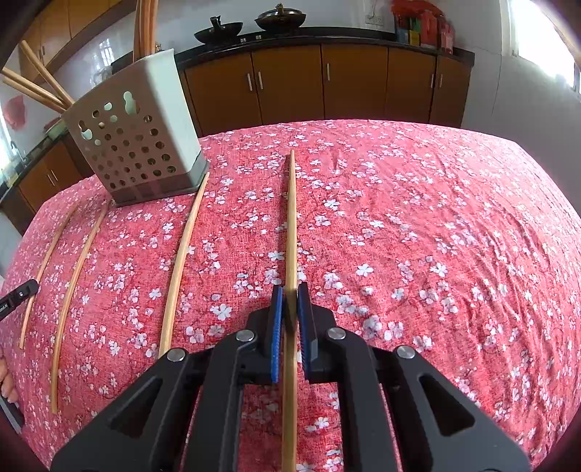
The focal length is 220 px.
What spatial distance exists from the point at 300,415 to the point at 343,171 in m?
0.201

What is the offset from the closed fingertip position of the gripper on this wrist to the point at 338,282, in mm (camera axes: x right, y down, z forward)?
(28, -8, 3)

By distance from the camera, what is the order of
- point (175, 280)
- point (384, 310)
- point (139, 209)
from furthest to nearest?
point (139, 209) → point (175, 280) → point (384, 310)

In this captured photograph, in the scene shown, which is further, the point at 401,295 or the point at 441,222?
the point at 441,222

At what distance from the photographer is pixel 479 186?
0.599ft

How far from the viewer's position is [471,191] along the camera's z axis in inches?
7.02

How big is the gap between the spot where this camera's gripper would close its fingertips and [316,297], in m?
0.015

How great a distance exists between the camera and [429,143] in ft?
0.805

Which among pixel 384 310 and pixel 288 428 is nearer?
pixel 288 428

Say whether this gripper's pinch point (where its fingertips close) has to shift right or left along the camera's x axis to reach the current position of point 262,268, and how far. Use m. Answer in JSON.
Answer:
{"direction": "left", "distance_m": 0.019}

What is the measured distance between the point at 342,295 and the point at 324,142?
191 mm

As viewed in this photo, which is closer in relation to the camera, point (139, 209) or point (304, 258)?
point (304, 258)

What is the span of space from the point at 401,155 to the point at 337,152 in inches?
2.98

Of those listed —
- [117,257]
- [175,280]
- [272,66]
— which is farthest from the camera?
[272,66]

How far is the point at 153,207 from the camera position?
203mm

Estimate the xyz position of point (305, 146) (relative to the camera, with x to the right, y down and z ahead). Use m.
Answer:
(0.018, -0.104, 0.245)

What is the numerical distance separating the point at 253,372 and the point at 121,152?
222 millimetres

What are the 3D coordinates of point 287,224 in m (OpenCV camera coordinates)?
(-0.002, -0.008, 0.165)

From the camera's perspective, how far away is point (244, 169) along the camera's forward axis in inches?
8.84

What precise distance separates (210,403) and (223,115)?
136.9 centimetres

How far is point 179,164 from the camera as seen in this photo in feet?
0.609

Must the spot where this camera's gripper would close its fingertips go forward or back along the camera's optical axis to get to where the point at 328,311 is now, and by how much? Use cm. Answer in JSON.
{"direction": "back", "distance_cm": 3.3}

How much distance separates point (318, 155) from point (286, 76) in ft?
3.623

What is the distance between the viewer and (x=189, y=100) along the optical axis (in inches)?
39.86

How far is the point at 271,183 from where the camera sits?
0.668 feet

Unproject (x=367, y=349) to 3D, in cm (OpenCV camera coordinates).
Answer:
(2.7, 4.0, 6.8)

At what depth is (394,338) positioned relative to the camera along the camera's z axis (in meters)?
0.105
